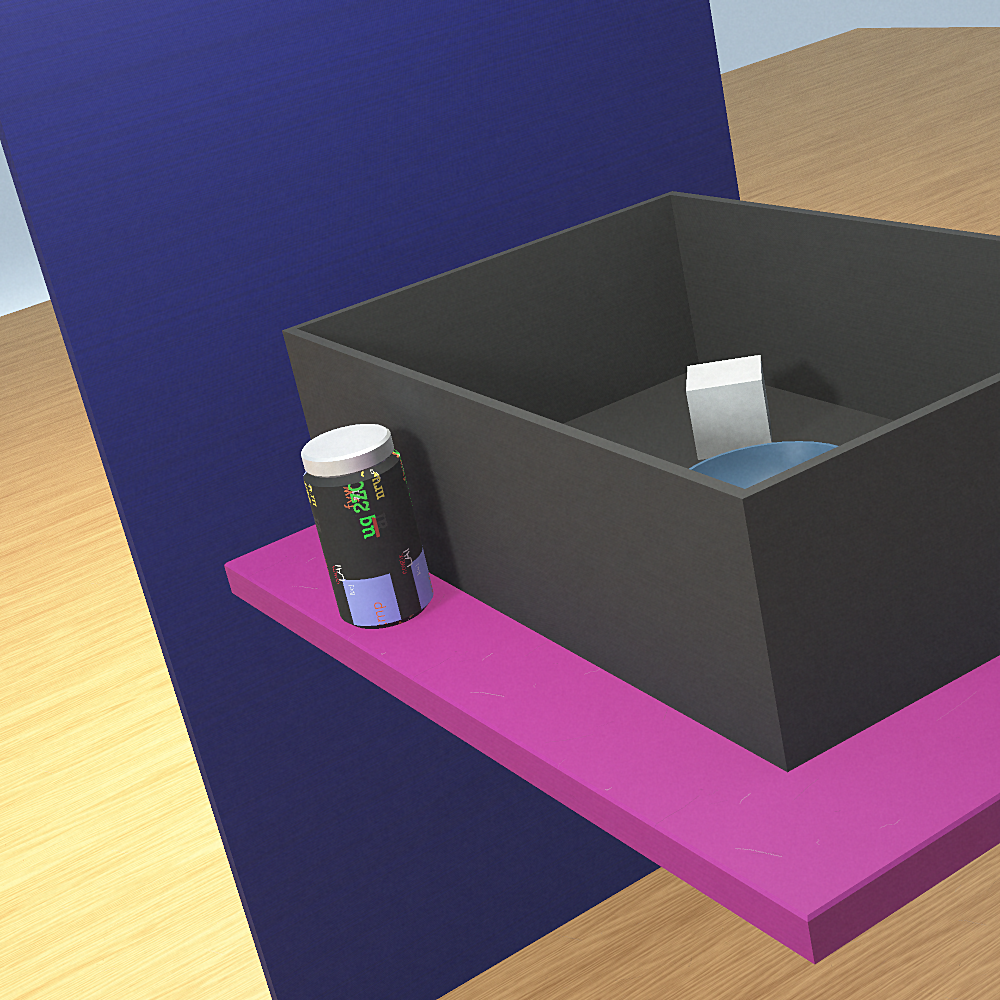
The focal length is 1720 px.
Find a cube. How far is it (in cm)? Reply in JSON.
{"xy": [728, 405], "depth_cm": 138.9}
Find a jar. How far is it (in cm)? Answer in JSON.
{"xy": [366, 526], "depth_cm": 121.2}
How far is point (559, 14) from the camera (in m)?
1.722
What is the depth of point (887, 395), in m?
1.399
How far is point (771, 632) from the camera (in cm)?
93.9
